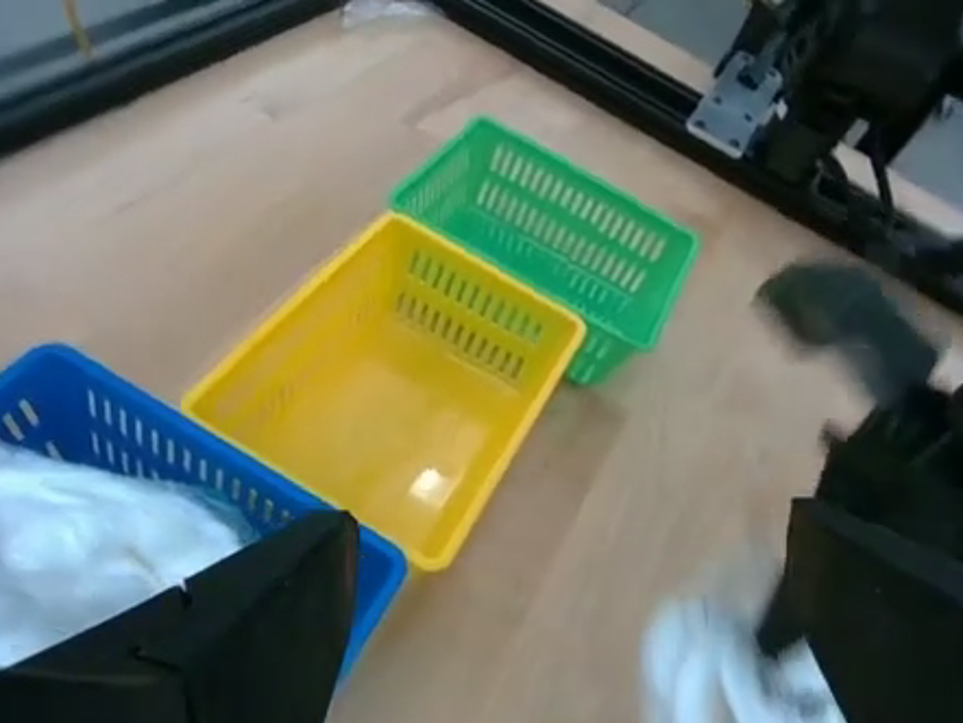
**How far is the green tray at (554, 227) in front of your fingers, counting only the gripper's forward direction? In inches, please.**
About 13.8 in along the axis.

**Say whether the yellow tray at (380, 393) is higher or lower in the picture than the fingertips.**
In the picture, the yellow tray at (380, 393) appears higher than the fingertips.

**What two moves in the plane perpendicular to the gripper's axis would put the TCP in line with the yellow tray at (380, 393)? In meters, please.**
It's 0.072 m to the left and 0.061 m down.

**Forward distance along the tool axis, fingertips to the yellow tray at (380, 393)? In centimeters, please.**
Around 23.2 cm forward.

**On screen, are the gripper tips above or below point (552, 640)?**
The gripper tips appear above point (552, 640) in the 2D image.

